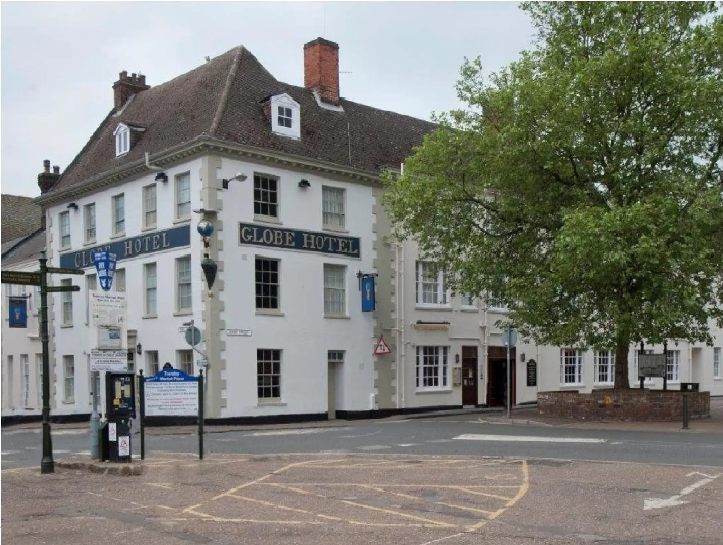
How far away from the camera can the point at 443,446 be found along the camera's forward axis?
63.3ft

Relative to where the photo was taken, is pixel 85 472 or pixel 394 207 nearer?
pixel 85 472

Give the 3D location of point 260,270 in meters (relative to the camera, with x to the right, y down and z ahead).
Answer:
(-3.24, -0.07, 29.38)

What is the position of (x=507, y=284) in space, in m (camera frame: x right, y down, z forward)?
(4.32, 0.35, 27.09)

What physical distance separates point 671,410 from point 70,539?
20351 mm

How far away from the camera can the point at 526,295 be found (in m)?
25.9

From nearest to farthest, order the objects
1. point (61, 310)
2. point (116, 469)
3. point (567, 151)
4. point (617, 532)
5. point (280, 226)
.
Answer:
1. point (617, 532)
2. point (116, 469)
3. point (567, 151)
4. point (280, 226)
5. point (61, 310)

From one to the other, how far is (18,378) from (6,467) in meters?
24.6

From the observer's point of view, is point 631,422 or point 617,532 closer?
point 617,532

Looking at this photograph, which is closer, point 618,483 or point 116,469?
point 618,483

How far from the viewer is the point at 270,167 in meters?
29.7

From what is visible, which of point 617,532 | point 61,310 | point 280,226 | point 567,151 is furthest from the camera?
point 61,310

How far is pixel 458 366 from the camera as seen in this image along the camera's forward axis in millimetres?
34906

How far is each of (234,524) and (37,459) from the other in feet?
33.8

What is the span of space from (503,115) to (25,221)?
103 ft

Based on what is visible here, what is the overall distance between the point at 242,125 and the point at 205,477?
1720 cm

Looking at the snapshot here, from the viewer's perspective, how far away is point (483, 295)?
31.2 m

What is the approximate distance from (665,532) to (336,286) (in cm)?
2249

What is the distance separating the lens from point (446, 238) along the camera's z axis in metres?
28.0

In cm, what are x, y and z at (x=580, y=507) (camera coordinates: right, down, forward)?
(260, 279, 1085)

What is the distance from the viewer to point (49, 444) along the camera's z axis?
15523 mm

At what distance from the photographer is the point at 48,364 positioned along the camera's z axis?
16.0 m

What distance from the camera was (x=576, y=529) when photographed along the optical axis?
31.4ft
